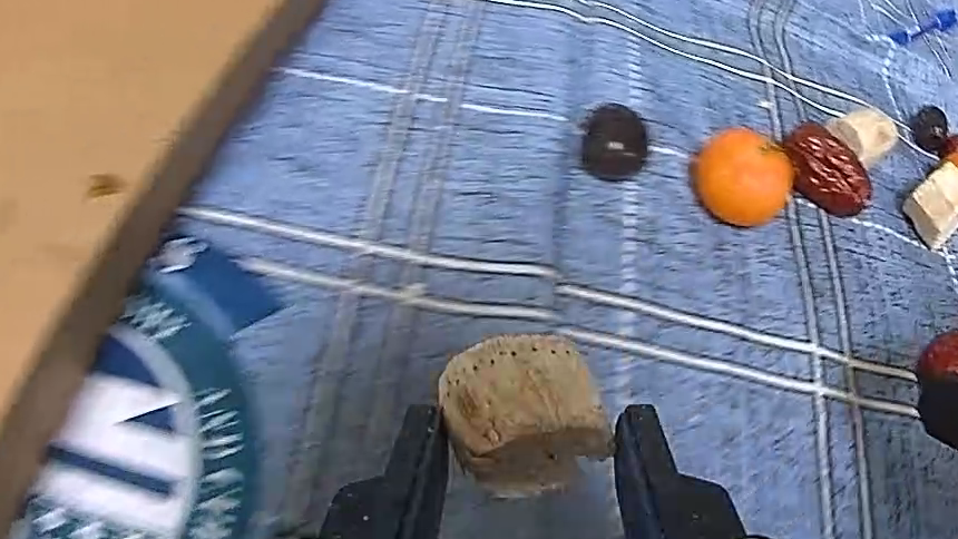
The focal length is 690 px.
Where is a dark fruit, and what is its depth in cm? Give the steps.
Position in the image: (612, 131)
Edges: (609, 179), (623, 106)
Apparent size = √((623 − 609)² + (179 − 106)²) = 74 px
True size ≈ 2.6 cm
Depth = focal length × true size ÷ apparent size = 690 × 2.6 ÷ 74 = 24.2 cm
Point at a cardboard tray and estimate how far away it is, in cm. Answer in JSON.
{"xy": [67, 40], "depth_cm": 21.6}
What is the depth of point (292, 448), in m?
0.16
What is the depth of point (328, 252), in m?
0.20
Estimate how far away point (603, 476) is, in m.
0.18
